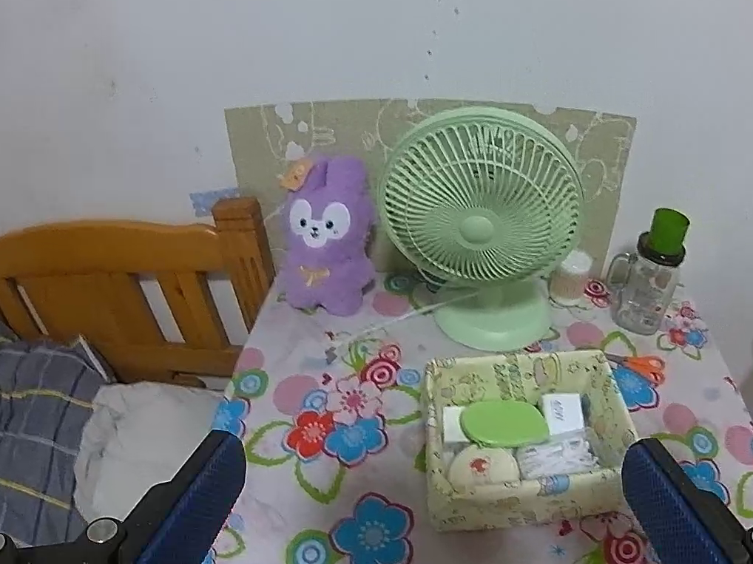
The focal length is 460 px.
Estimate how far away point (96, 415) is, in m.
0.637
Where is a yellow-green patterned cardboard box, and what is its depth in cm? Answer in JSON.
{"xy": [489, 376], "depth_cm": 48.0}
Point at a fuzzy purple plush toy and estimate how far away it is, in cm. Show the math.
Pixel: (328, 270)
Edge pixels: (322, 307), (339, 156)
Size in pixels = √((339 − 322)² + (307 − 156)²) = 152 px
True size ≈ 21.8 cm
Distance from the camera = focal length × true size / size in pixels = 460 × 21.8 / 152 = 66.0 cm
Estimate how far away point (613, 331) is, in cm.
63.9
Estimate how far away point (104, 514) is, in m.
0.456
